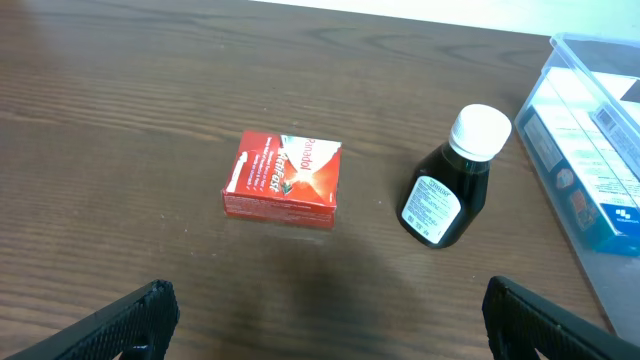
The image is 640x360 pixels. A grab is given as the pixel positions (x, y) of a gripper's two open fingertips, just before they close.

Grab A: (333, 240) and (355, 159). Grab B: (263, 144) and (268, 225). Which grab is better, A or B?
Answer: B

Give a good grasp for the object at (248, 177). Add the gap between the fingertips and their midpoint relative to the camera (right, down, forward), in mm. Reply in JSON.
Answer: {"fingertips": [[292, 231], [342, 160]], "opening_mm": 89, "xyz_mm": [-2, 9, 273]}

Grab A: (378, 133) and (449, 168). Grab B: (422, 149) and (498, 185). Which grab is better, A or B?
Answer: B

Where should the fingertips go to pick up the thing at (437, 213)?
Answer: [[420, 125], [514, 195]]

